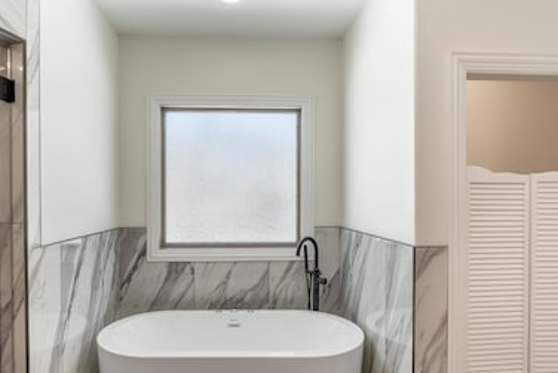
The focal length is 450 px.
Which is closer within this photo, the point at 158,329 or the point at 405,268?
the point at 405,268

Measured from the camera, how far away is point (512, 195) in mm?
2352

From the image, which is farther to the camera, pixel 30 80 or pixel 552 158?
pixel 552 158

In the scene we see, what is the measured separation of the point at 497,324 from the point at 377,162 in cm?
104

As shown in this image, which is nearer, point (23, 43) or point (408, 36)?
point (23, 43)

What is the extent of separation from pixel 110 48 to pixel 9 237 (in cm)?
175

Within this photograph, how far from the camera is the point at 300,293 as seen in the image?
11.2ft

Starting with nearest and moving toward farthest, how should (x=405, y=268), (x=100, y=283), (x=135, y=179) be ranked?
(x=405, y=268), (x=100, y=283), (x=135, y=179)

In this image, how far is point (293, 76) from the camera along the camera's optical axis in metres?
3.52

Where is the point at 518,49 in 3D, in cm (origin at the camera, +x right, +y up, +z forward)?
(111, 63, 229)

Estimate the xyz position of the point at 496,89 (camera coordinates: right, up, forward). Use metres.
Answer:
(1.60, 0.71, 3.62)

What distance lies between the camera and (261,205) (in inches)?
139

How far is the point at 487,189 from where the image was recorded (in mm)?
2319

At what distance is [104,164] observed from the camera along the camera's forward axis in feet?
9.54

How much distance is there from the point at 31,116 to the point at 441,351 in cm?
218

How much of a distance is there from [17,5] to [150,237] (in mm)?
1853

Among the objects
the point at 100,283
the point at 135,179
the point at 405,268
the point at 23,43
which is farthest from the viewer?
the point at 135,179

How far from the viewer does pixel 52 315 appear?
2.05 meters

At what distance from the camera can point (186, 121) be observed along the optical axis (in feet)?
11.4

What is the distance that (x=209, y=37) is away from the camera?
3414 millimetres

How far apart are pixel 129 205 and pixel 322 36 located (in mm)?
1951

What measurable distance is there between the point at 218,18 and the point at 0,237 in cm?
204

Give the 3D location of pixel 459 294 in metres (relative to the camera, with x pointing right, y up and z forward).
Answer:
(0.84, -0.52, 2.22)
